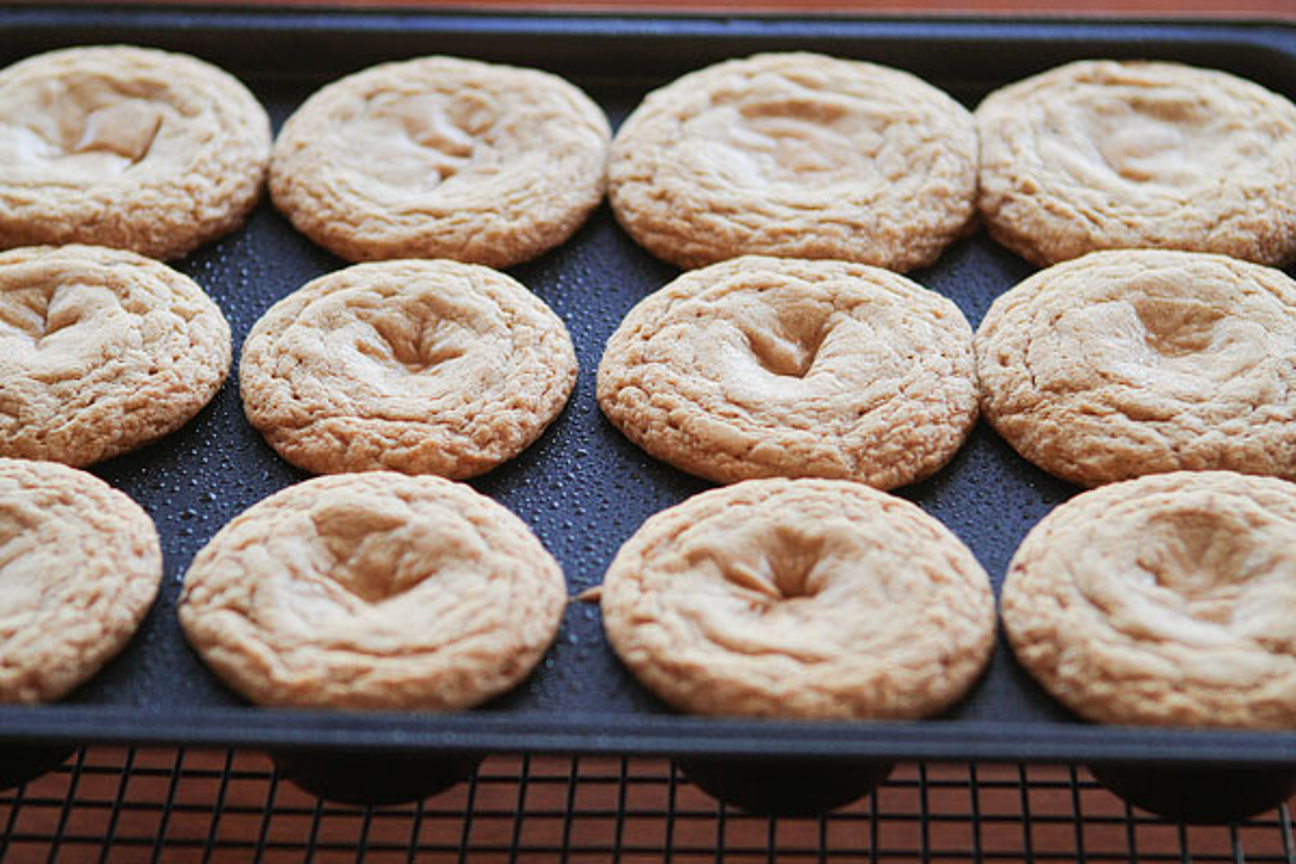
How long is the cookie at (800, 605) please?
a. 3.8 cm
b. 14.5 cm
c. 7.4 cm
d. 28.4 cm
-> c. 7.4 cm
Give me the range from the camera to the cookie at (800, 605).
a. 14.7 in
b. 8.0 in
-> a. 14.7 in
